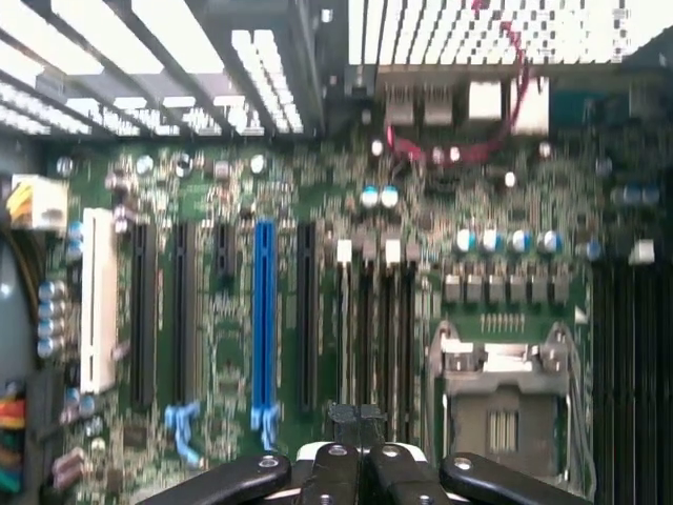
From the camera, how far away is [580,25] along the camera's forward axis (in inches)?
5.61

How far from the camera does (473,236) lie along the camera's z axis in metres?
0.204

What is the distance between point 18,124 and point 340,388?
0.194 meters

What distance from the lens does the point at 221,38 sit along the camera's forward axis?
114mm

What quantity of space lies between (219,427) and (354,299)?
0.094 meters

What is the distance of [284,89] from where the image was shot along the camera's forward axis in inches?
5.89

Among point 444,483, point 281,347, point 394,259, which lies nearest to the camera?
point 444,483

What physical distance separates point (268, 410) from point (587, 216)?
18.2cm

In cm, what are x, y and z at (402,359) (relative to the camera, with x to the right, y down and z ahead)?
(3.3, 5.0, 20.2)

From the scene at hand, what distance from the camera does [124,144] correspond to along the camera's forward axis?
8.31 inches

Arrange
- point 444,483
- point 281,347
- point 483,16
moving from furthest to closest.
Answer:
point 281,347, point 483,16, point 444,483

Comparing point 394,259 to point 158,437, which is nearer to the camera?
point 394,259

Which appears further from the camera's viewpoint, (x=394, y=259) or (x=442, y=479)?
(x=394, y=259)

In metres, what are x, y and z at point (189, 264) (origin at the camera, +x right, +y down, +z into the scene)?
(-0.072, 0.004, 0.205)

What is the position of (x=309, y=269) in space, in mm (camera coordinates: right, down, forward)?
(-13, 6, 201)

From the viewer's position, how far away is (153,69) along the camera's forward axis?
0.138 metres

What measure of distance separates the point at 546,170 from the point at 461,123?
0.174 feet

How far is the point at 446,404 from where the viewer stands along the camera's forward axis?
199 mm

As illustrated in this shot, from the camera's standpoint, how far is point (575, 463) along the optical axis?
0.648 ft

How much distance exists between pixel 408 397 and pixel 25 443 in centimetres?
17.7

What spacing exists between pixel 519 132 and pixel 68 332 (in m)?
0.237

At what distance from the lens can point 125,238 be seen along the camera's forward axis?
20.8cm

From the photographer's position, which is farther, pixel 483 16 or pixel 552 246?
pixel 552 246
